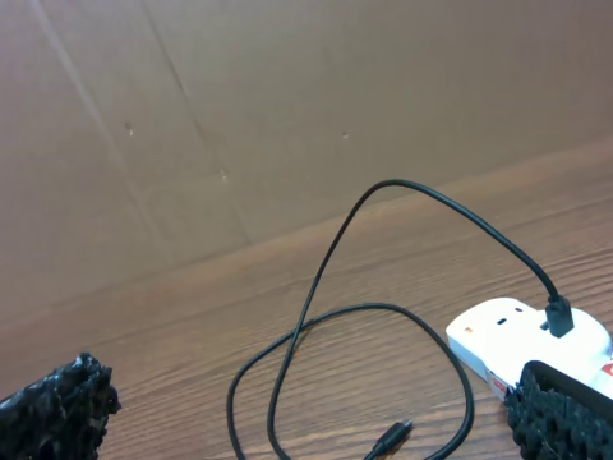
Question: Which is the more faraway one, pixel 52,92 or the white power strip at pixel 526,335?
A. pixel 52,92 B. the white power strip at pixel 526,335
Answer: A

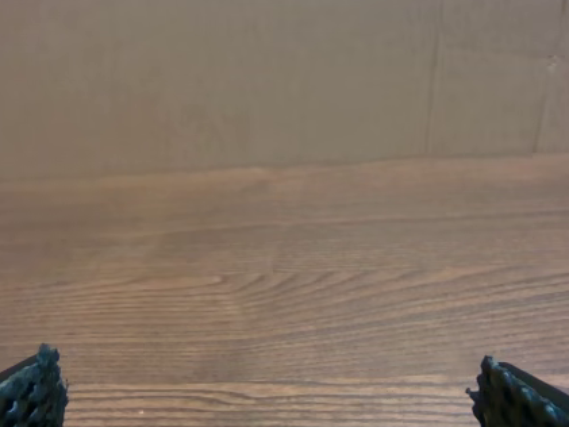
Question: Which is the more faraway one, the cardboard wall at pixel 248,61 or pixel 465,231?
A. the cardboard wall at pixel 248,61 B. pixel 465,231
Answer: A

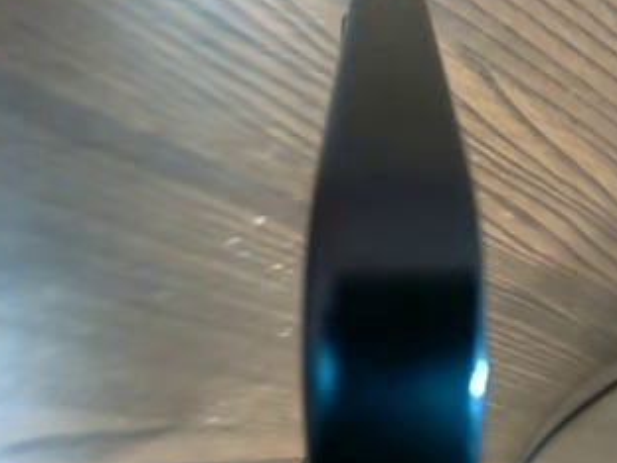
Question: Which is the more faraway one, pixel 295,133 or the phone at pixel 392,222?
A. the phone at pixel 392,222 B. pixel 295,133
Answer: B

